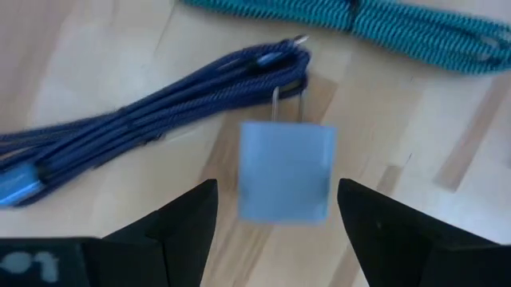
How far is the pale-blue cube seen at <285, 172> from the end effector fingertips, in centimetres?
0.8 centimetres.

